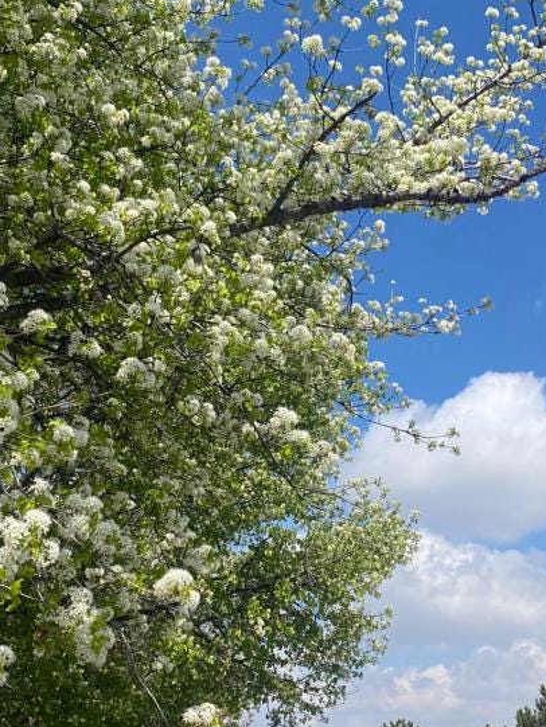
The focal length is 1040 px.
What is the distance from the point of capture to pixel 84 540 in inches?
226

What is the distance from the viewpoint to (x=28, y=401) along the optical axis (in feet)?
18.7

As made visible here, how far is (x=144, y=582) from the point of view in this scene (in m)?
5.94

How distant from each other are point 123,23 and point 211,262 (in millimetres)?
2434

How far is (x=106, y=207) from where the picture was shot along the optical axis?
6.60 meters

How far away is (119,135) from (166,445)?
2250 millimetres

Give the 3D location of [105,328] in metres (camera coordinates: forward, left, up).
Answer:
(6.60, 1.06, 0.22)

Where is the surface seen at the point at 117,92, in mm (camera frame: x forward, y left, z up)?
(7565, 1118, 1950)

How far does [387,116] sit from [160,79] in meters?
1.77

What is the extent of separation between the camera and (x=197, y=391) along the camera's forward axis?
6877 mm

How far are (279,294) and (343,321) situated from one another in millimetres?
647

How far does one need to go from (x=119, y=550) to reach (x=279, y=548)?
28.7 feet

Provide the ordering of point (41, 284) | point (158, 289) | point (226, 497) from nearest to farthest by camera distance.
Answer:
point (158, 289) → point (41, 284) → point (226, 497)

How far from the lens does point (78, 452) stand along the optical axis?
641 cm

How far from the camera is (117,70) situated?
7.78 m

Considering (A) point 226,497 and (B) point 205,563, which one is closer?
(B) point 205,563

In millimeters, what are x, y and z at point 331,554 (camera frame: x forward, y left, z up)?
(15958, -905, -2962)

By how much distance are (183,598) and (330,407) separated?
22.3 ft

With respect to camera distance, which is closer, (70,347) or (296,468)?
(70,347)

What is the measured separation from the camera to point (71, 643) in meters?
5.61

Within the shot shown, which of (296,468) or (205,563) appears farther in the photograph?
(296,468)

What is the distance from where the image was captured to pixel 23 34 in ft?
20.8

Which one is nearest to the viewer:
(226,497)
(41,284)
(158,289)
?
(158,289)
